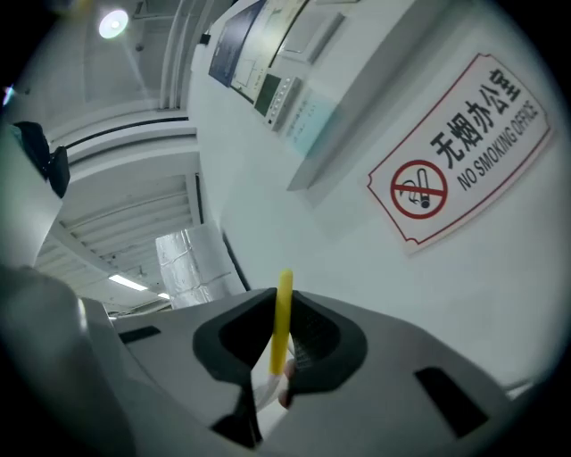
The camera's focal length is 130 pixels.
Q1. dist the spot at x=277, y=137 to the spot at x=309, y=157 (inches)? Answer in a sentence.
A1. The vector from the spot at x=277, y=137 to the spot at x=309, y=157 has a length of 2.8 in.

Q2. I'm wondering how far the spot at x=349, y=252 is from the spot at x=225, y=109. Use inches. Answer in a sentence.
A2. The spot at x=225, y=109 and the spot at x=349, y=252 sit about 25.9 in from each other.

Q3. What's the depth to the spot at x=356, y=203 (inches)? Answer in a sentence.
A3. The distance from the camera to the spot at x=356, y=203 comes out to 7.0 in.

